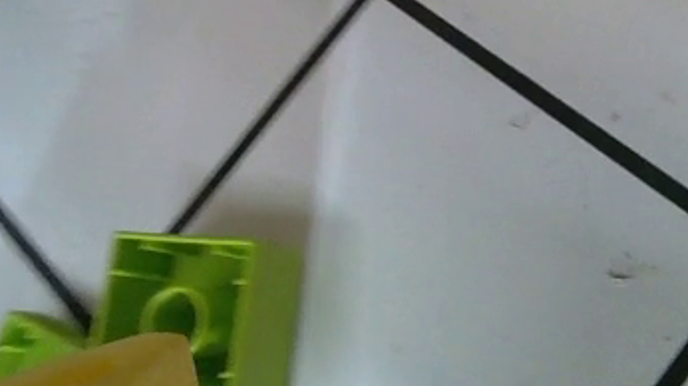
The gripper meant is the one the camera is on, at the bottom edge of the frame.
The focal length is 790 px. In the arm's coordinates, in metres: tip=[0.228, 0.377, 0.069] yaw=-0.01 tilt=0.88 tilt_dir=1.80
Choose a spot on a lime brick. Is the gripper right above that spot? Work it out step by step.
Lime brick: pixel (261, 375)
Spot straight below the gripper: (547, 379)
Error right in the image ≈ -0.052 m
Error up in the image ≈ 0.000 m
Image right, in the arm's axes = (cos(yaw), sin(yaw)) = (cos(-0.01), sin(-0.01)) = (1.000, -0.010)
Image up, in the arm's axes = (-sin(yaw), cos(yaw)) = (0.010, 1.000)
Move = error right × image right + error up × image up = -0.052 × (1.000, -0.010) + 0.000 × (0.010, 1.000) = (-0.052, 0.001) m
Goal = tip + move = (0.228, 0.377) + (-0.052, 0.001) = (0.176, 0.378) m
Distance to move = √((-0.052)² + 0.001²) = 0.052 m
Lined up (within 0.02 m)? 0.052 ≥ 0.02, so no
